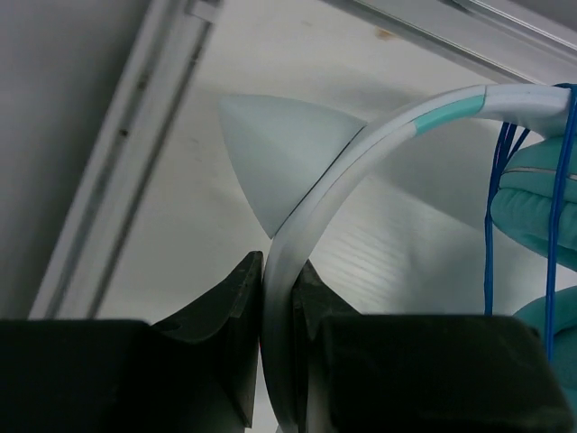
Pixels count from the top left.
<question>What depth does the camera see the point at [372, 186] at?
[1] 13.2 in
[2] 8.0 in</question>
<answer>2</answer>
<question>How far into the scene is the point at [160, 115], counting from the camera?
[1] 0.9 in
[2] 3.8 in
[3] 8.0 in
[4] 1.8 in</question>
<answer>3</answer>
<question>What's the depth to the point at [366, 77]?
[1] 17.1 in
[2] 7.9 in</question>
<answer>2</answer>
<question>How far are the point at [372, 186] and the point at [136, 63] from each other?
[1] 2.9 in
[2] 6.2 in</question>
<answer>2</answer>
